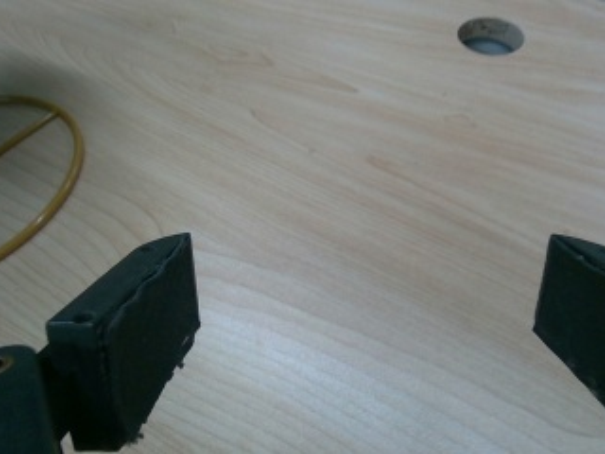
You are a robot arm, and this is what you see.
(1) How far from the camera would you say the point at (439, 123) is? No need to be exact.
Solution: 26 cm
(2) When you look at this photo, can you tell me which of the two, the point at (267, 55) or the tabletop seen at (369, 201), is positioned farther away from the camera that took it?
Solution: the point at (267, 55)
(3) Range to the point at (2, 122)? No need to be exact.
Solution: 31 cm
(4) I'm wondering how far the point at (430, 112) is from the tabletop seen at (369, 201). No need to be exact.
Solution: 9 cm
(5) Give me the depth of the point at (163, 123). No need to be exact.
Solution: 29 cm
(6) the depth at the point at (430, 112)? No need to be exact.
Solution: 27 cm
(7) For the point at (348, 78) and the point at (239, 294), which is farther from the camera?
Solution: the point at (348, 78)
